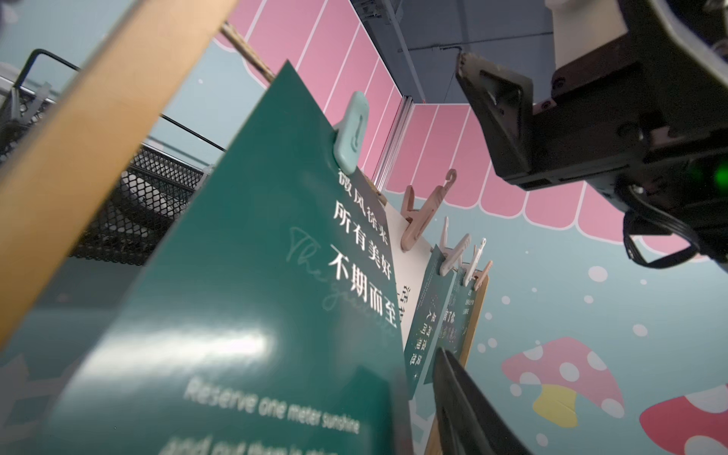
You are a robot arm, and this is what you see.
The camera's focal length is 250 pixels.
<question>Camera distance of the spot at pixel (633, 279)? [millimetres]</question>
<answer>502 mm, roughly.</answer>
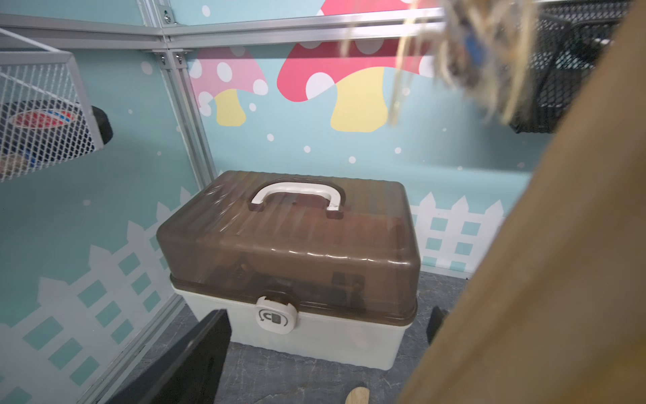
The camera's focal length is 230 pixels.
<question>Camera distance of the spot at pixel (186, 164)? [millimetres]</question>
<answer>498 mm, roughly.</answer>
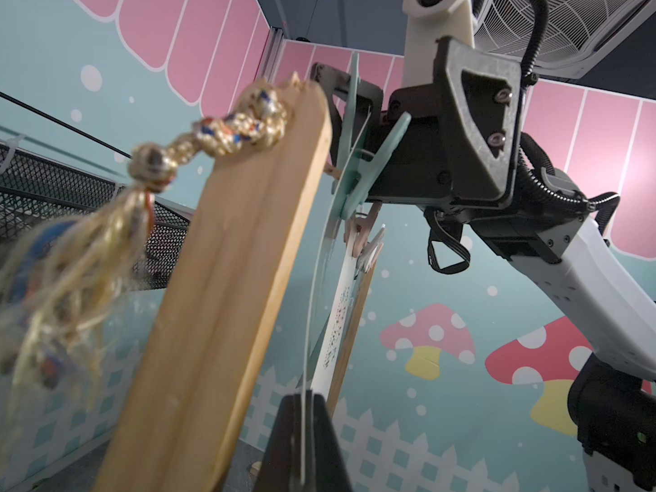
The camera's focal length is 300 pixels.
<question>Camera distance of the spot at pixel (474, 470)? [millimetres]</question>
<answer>671 mm, roughly.</answer>
